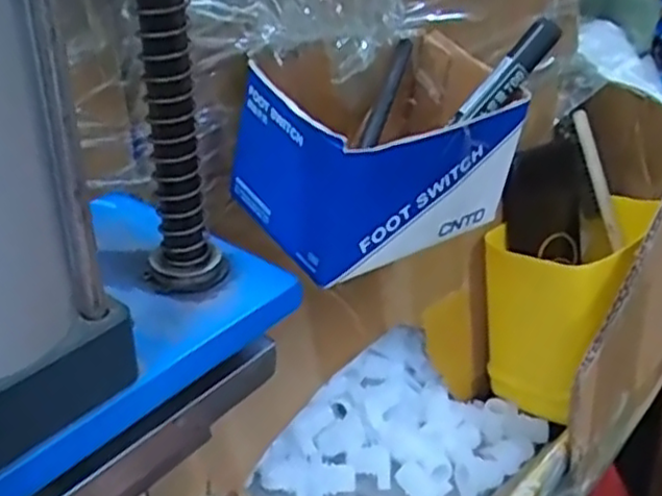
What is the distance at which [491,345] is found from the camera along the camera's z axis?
54.1 cm

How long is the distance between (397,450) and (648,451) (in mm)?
846

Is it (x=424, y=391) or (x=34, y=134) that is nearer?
(x=34, y=134)

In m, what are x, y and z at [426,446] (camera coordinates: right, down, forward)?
(0.067, 0.138, 0.507)

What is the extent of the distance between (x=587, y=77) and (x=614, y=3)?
20.32 inches

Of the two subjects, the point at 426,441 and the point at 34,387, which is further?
the point at 426,441

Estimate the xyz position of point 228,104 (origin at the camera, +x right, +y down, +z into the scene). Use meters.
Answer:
(-0.050, -0.071, 0.365)

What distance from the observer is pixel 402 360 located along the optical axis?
538 millimetres

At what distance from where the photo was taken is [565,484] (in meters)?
0.48

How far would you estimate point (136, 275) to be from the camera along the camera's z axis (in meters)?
0.30

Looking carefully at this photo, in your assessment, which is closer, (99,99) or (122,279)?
(122,279)

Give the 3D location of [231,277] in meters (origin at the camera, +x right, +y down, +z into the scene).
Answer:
(-0.041, 0.012, 0.303)

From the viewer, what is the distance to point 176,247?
0.30m

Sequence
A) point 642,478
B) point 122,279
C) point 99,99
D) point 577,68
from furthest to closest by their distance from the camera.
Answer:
point 642,478
point 577,68
point 99,99
point 122,279

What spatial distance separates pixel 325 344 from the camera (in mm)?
455

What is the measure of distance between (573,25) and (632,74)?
474 mm

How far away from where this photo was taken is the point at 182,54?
25.7cm

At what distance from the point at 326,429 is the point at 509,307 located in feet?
0.50

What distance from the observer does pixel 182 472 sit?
451mm

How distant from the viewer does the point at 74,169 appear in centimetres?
20.9

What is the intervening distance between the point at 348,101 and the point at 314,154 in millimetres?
91

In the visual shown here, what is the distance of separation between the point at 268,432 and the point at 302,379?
0.04 m

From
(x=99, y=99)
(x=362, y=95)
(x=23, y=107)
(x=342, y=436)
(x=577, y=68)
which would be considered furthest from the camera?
(x=577, y=68)
